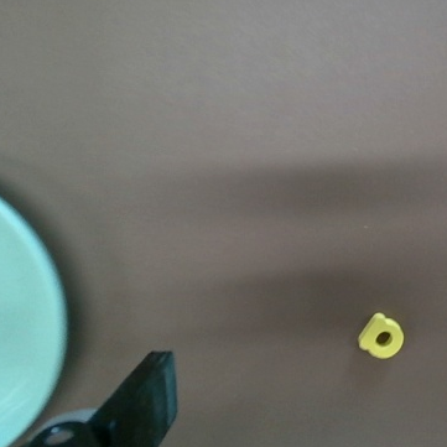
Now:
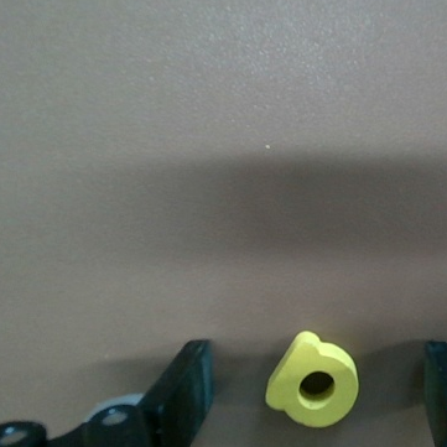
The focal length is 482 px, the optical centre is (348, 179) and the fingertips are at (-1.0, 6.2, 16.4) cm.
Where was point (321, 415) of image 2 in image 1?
[385, 352]
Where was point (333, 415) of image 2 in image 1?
[391, 352]
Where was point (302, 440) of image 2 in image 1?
[374, 364]
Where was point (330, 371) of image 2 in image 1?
[390, 331]
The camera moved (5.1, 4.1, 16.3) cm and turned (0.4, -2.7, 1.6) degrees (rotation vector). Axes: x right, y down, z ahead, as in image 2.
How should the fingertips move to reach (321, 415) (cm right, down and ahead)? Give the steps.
In image 1: (385, 352)
Lens distortion: small
Without the rotation = (385, 352) rotated by (-0.4, 2.7, -1.6) degrees = (413, 355)
Disparity in x = 413 - 321 = 92 px
Pixels from centre = 413 - 348 = 65 px
Depth = (focal length * move right - pixels from centre * move ahead) / disparity = (482 * 5.1 - 65 * 16.3) / 92 = (2458.2 - 1059.5) / 92 = 1398.7 / 92 = 15.2 cm
Right of the camera = (x - centre x) * depth / focal length = (321 - 348) * 15.2 / 482 = -0.9 cm
Down from the camera = (y - centre y) * depth / focal length = (415 - 179) * 15.2 / 482 = 7.4 cm
Offset = (right, down, depth) - fingertips = (-0.9, 7.4, 15.2) - (-1.0, 6.2, 16.4) = (0.1, 1.2, -1.2) cm
If I closed now, would that point be between the fingertips? maybe
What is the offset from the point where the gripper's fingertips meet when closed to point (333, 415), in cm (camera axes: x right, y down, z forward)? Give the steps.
In image 1: (391, 352)
Lens distortion: small
Without the rotation = (391, 352) rotated by (-0.4, 2.7, -1.6) degrees = (419, 355)
Disparity in x = 419 - 333 = 86 px
Pixels from centre = 419 - 348 = 71 px
Depth = (focal length * move right - pixels from centre * move ahead) / disparity = (482 * 5.1 - 71 * 16.3) / 86 = (2458.2 - 1157.3) / 86 = 1300.9 / 86 = 15.1 cm
Right of the camera = (x - centre x) * depth / focal length = (333 - 348) * 15.1 / 482 = -0.5 cm
Down from the camera = (y - centre y) * depth / focal length = (415 - 179) * 15.1 / 482 = 7.4 cm
Offset = (right, down, depth) - fingertips = (-0.5, 7.4, 15.1) - (-1.0, 6.2, 16.4) = (0.5, 1.2, -1.3) cm
If I closed now, would that point be between the fingertips? maybe
